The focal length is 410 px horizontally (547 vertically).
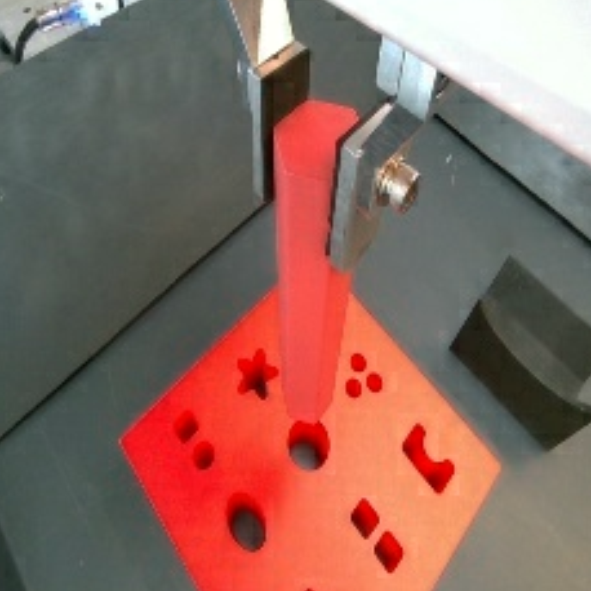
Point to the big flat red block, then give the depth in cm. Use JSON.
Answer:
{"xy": [313, 501], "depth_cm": 31.9}

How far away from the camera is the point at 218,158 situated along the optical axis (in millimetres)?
457

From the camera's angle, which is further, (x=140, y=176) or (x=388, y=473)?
(x=140, y=176)

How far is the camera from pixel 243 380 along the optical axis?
364mm

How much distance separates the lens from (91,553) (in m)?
0.336

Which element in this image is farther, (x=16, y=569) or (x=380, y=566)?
(x=16, y=569)

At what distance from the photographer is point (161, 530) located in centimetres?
34.7

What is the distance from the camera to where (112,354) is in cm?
41.2

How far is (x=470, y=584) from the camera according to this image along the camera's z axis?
347 millimetres

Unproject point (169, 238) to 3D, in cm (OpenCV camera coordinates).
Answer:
(-13.7, -4.6, 43.4)

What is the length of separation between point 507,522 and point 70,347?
0.428 metres

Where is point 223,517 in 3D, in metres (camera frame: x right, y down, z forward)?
(-0.056, 0.128, 0.309)

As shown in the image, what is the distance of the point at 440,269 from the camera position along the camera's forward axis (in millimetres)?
484

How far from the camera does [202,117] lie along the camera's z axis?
442mm

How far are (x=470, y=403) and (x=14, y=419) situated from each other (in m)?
0.443

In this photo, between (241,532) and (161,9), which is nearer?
(241,532)

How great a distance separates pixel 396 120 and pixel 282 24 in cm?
4.9

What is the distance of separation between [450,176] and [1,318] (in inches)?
20.87
